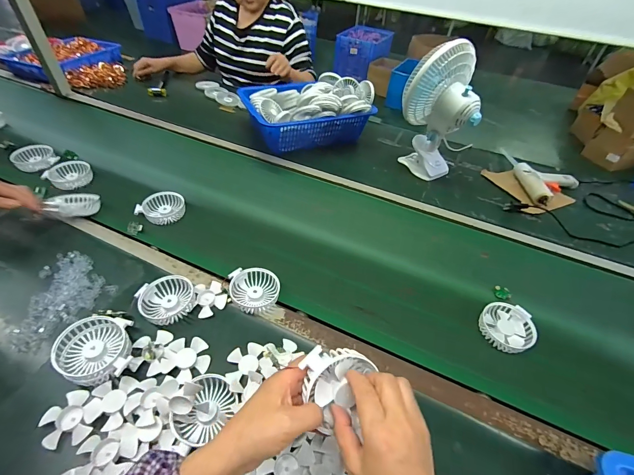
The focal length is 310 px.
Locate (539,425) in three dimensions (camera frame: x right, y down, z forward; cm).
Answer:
(33.8, 28.4, 47.4)

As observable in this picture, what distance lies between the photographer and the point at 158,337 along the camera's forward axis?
0.522 m

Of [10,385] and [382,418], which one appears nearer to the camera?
[382,418]

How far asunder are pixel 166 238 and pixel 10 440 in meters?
0.406

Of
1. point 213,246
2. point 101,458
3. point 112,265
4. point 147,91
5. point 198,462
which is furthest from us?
point 147,91

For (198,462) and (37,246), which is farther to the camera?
(37,246)

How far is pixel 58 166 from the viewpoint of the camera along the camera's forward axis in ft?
2.733

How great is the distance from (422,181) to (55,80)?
1424 millimetres

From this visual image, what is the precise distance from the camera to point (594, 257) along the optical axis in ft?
2.292

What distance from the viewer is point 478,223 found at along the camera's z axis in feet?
2.553

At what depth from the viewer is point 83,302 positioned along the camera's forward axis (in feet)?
1.858

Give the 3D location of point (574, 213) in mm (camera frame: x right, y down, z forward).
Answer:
(721, -66, 876)

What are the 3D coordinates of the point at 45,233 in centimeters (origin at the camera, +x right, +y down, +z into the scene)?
(-58.8, -0.8, 67.8)

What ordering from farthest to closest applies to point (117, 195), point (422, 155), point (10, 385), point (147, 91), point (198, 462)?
point (147, 91) > point (422, 155) > point (117, 195) > point (10, 385) > point (198, 462)

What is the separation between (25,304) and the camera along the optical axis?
0.560m

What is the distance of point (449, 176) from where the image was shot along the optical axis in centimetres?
95.5

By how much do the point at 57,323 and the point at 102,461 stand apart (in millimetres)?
256

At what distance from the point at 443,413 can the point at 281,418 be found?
0.959 feet

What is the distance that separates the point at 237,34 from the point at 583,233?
56.95 inches

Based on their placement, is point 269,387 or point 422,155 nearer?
point 269,387

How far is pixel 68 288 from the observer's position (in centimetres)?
58.1

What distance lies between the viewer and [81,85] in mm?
1270

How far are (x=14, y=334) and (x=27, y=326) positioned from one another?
0.021 m
